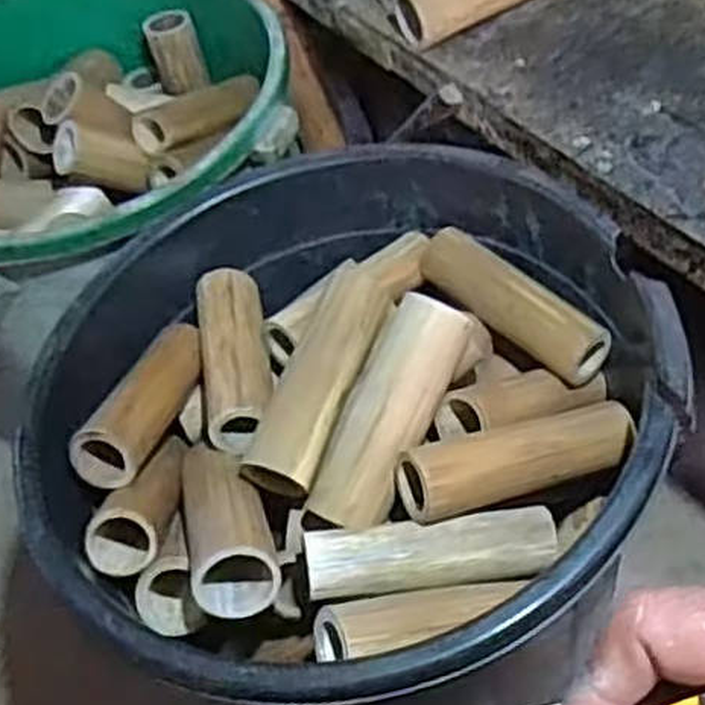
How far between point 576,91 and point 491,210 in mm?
129

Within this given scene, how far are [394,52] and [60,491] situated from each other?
0.53m

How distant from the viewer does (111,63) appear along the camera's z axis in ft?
4.02

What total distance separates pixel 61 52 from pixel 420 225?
21.80 inches

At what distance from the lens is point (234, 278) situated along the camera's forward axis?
2.847 ft

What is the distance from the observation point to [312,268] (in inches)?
36.81

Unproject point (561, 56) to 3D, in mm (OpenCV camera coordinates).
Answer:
(193, -266, 882)

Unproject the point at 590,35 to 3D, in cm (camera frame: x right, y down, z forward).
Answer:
(22.4, -29.0, 89.7)

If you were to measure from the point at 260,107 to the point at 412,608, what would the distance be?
19.96 inches

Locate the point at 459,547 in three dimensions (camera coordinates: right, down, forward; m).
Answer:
(0.077, 0.138, 0.657)

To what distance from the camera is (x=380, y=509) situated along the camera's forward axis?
694 millimetres

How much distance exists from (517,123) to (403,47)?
0.16m

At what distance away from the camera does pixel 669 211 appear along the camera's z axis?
0.74m

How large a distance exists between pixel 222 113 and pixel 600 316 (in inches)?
19.45

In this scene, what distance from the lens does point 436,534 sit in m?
0.66

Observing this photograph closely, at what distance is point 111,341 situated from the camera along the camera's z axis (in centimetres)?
80.5

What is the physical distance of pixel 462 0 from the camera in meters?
0.89

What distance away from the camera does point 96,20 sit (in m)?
1.21
